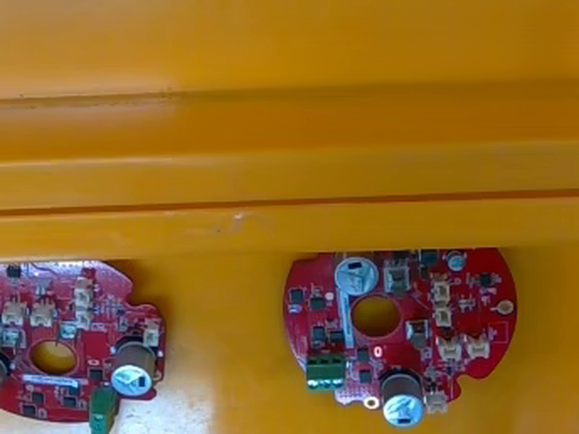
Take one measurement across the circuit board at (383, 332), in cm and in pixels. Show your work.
Physical size ≈ 8.9 cm
Endpoints: (289, 335), (514, 328)
Apparent size = √((514 − 289)² + (335 − 328)²) = 225 px
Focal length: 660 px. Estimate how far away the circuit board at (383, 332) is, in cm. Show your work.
Distance = focal length × physical size ÷ apparent size = 660 × 8.9 ÷ 225 = 26.1 cm
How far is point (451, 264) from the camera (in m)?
0.252
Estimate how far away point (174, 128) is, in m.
0.208
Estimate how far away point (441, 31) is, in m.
0.236
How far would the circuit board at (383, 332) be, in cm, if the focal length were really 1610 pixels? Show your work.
Distance = focal length × physical size ÷ apparent size = 1610 × 8.9 ÷ 225 = 63.7 cm
